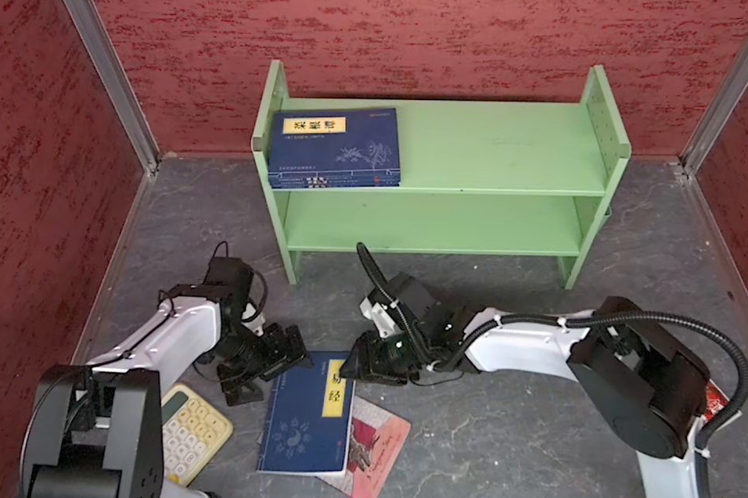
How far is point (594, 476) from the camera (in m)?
0.83
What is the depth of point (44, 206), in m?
0.90
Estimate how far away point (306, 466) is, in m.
0.83
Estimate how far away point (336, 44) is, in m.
1.04
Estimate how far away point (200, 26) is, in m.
1.03
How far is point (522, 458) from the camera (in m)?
0.84
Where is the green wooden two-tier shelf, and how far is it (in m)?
(474, 178), 0.820 m
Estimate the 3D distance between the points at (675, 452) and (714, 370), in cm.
50.1
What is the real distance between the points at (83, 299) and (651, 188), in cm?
113.3
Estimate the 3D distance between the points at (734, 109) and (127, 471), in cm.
119.3
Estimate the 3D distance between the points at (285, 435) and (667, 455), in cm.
54.3
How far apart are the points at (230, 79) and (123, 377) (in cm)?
76.2
